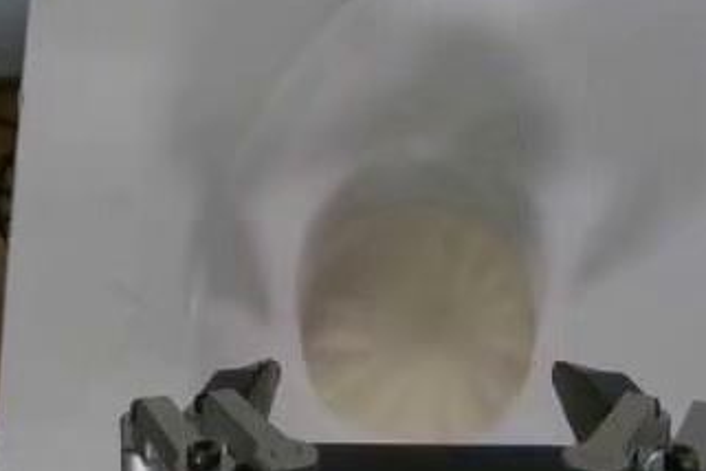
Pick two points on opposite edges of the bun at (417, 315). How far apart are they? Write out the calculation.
True size ≈ 8.1 cm
Edge pixels: (302, 315), (533, 315)
Apparent size = 533 − 302 = 231 px
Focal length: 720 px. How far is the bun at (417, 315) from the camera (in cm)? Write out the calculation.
Depth = focal length × true size ÷ apparent size = 720 × 8.1 ÷ 231 = 25.2 cm
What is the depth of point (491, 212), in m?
0.260
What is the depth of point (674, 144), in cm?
26.0
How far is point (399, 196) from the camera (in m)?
0.256
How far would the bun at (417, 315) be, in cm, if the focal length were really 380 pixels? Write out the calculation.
Depth = focal length × true size ÷ apparent size = 380 × 8.1 ÷ 231 = 13.3 cm
